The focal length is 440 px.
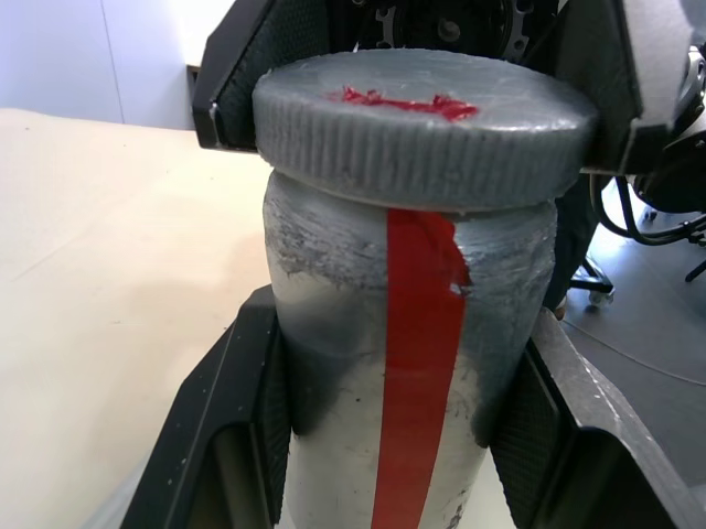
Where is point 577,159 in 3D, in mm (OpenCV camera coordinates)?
(29, -14, 57)

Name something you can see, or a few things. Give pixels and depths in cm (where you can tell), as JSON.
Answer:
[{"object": "lid", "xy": [425, 126]}, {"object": "jar", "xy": [408, 364], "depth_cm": 6.0}]

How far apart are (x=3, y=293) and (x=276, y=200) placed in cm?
34.1

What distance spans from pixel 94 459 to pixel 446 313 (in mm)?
210

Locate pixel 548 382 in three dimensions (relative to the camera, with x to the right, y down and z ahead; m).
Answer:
(0.028, 0.017, 0.063)

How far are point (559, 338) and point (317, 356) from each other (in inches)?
1.55

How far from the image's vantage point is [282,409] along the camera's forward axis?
72 millimetres

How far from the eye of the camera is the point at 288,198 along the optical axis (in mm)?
60

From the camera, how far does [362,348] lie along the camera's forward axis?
60 millimetres

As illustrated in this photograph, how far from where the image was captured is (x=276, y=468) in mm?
69

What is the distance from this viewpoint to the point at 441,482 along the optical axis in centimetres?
7.7

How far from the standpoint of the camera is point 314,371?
6.7 cm

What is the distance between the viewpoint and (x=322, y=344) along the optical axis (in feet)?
0.207

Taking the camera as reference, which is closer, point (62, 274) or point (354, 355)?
point (354, 355)

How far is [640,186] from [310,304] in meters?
0.294

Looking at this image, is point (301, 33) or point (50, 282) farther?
point (50, 282)

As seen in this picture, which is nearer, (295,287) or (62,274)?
(295,287)

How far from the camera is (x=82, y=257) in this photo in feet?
1.151
